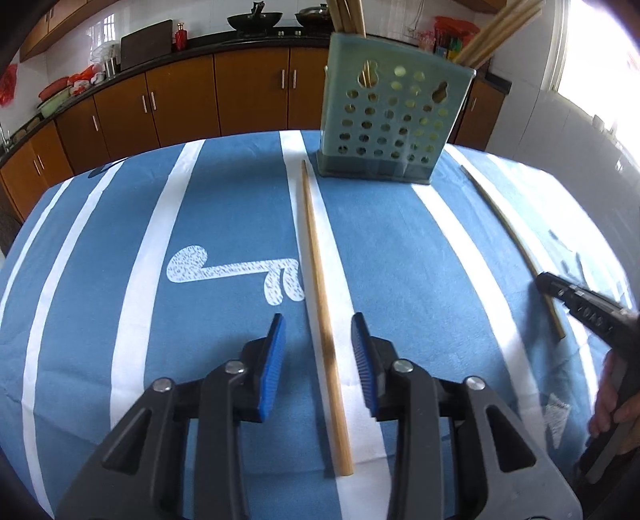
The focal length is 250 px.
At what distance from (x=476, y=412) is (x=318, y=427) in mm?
79

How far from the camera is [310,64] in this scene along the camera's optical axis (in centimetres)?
92.2

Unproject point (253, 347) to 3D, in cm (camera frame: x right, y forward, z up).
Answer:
(-2.7, 9.3, -3.5)

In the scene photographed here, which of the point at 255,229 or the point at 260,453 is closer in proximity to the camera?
the point at 260,453

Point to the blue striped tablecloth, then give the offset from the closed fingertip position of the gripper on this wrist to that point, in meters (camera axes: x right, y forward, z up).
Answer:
(224, 223), offset (-0.074, 0.051, 0.064)

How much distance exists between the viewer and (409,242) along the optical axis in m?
0.19

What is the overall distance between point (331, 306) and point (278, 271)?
0.04 metres

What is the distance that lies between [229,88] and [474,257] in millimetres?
1276

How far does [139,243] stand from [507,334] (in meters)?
0.30

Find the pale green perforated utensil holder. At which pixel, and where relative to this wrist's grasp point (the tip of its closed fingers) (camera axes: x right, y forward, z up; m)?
[392,119], offset (0.065, 0.055, 0.160)

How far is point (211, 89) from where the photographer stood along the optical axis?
0.91 metres

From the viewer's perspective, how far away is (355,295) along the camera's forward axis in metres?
0.15

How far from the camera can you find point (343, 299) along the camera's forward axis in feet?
0.49

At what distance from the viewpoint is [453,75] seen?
0.14 metres

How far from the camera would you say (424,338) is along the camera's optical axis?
0.14 metres

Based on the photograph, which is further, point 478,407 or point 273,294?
point 273,294

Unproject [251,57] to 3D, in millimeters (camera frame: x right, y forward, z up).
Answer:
(-323, 834, 963)

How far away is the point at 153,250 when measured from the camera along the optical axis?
15.9 centimetres

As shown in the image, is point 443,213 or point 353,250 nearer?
point 353,250

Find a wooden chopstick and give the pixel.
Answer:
[320,280]
